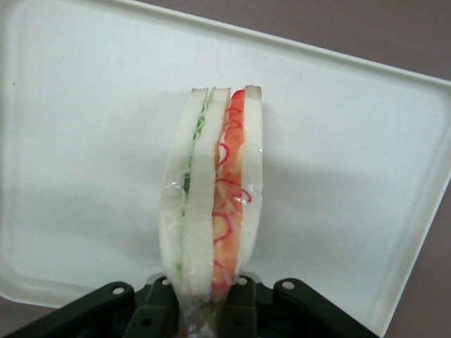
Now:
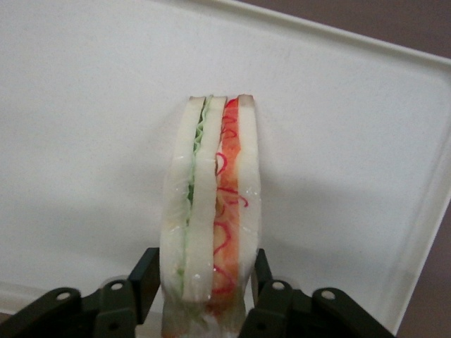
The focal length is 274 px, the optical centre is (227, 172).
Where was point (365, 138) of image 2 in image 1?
[367, 148]
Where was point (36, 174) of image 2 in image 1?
[77, 185]
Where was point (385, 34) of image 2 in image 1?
[386, 56]
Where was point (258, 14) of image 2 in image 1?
[274, 40]
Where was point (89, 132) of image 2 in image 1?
[123, 147]
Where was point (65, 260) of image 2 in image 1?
[104, 259]
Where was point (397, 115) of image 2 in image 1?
[395, 127]
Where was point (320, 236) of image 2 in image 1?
[328, 233]
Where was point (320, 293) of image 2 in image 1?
on the gripper
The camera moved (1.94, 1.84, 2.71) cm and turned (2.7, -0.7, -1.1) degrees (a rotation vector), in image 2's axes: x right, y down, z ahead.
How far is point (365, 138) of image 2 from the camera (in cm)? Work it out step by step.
In image 1: (367, 148)
Lens distortion: small
With the camera's turn undone = (367, 148) rotated by (-2.7, 0.7, 1.1) degrees = (371, 164)
Parallax in y = 164 - 138 = 26 px
Pixels from centre = 164 - 172 = -8 px
Depth = (focal length × move down - pixels from centre × move ahead) / parallax = (274 × 1.84 - (-8) × 2.71) / 26 = (504.16 - (-21.68)) / 26 = 525.84 / 26 = 20.2 cm
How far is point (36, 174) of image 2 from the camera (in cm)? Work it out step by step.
In image 1: (77, 185)
Lens distortion: small
With the camera's turn undone = (77, 185) rotated by (-2.7, 0.7, 1.1) degrees = (81, 195)
Parallax in x = 81 - 36 = 45 px
Pixels from centre = 81 - 227 = -146 px
Depth = (focal length × move right - pixels from centre × move ahead) / parallax = (274 × 1.94 - (-146) × 2.71) / 45 = (531.56 - (-395.66)) / 45 = 927.22 / 45 = 20.6 cm
